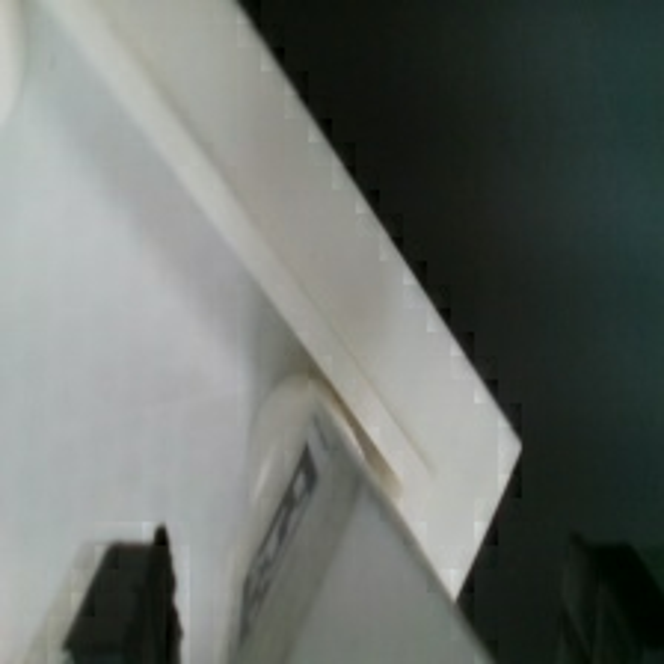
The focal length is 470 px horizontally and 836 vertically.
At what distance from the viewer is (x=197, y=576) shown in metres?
0.150

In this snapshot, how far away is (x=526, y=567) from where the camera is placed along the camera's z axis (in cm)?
18.2

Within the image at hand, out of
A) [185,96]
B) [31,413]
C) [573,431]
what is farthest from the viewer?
[573,431]

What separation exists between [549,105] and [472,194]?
3.3 centimetres

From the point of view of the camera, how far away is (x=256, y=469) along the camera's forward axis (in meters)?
0.134

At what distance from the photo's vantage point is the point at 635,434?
0.620 feet

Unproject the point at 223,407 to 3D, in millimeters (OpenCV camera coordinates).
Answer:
(-35, 14, 147)

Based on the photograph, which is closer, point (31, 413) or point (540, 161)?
point (31, 413)

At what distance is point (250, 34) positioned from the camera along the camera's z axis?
0.113 meters

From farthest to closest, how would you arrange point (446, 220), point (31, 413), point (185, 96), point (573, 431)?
point (573, 431)
point (446, 220)
point (31, 413)
point (185, 96)

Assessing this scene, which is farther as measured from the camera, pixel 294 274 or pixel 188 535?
pixel 188 535

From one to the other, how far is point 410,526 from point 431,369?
0.027 metres

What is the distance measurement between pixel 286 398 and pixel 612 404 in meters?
0.132

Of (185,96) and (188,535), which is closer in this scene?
(185,96)

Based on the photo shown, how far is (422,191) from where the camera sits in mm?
156

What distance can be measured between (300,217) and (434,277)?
2.33 inches

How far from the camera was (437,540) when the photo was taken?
139 mm

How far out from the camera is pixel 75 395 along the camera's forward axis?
13.6 cm

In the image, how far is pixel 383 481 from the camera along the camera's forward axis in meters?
0.137

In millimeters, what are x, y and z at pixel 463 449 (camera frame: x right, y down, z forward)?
(38, 20, 138)

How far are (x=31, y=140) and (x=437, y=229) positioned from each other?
0.400 ft

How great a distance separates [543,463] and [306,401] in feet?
0.329

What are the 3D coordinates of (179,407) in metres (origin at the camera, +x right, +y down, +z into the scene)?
(-0.048, 0.014, 0.143)
